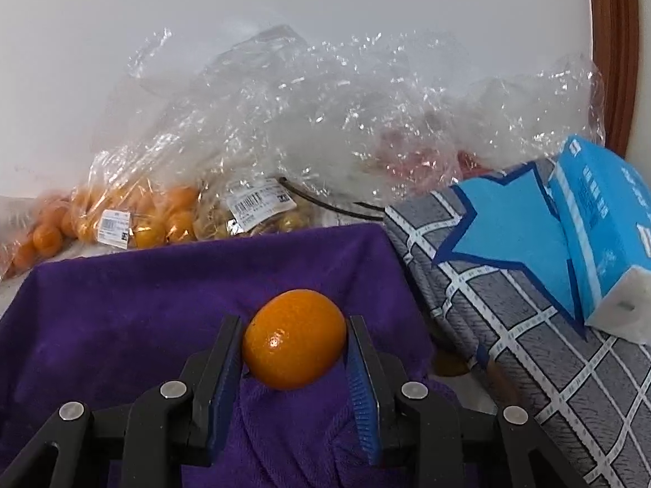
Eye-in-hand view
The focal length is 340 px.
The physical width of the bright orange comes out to 35 millimeters.
